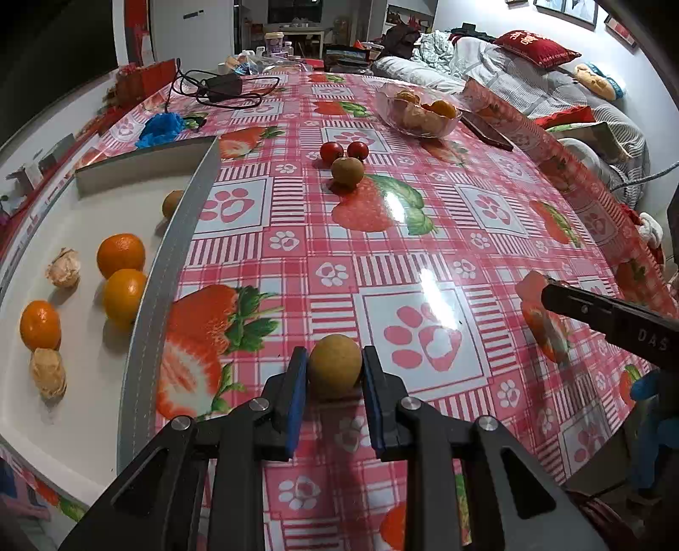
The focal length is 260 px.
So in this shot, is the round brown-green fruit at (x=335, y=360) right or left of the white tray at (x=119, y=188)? Right.
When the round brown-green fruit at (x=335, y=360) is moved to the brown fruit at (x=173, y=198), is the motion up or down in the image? Up.
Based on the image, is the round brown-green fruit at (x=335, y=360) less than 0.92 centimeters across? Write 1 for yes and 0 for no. 0
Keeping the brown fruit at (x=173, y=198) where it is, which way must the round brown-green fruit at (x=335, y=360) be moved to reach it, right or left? Left.
